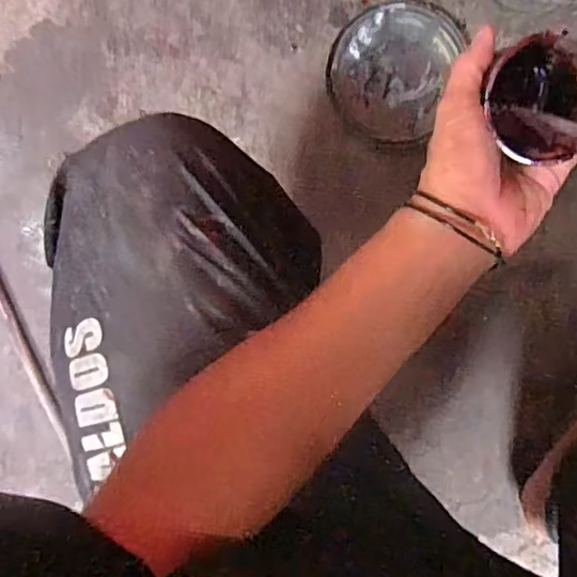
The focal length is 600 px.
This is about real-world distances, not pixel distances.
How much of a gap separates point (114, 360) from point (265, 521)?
12.8cm

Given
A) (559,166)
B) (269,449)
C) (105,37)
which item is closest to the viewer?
(269,449)

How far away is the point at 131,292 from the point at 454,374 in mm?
450

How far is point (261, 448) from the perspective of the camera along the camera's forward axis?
333 millimetres

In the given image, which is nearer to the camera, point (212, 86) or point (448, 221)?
point (448, 221)

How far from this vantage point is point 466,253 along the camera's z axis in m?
0.346

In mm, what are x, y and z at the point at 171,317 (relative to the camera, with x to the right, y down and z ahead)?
(-71, 17, 378)

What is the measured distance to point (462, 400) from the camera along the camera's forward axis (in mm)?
709

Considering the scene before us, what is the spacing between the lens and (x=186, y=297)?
1.241ft

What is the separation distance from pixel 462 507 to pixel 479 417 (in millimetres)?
105

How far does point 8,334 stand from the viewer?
742mm

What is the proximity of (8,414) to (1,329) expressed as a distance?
10.2 centimetres

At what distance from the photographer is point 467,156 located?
13.51 inches

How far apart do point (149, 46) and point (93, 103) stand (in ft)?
0.291

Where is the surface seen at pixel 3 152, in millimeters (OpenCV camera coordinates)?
(-323, -157, 690)

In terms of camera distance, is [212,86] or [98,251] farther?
[212,86]

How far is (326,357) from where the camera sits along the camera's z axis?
340 mm

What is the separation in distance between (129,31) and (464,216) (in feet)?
1.551

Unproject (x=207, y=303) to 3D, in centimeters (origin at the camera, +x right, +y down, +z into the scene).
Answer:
(-4.9, 0.8, 38.1)

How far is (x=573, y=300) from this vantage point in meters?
0.655

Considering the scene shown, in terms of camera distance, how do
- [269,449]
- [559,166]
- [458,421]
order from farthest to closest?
[458,421], [559,166], [269,449]

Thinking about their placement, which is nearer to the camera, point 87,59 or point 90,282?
point 90,282

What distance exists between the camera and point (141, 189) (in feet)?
1.230
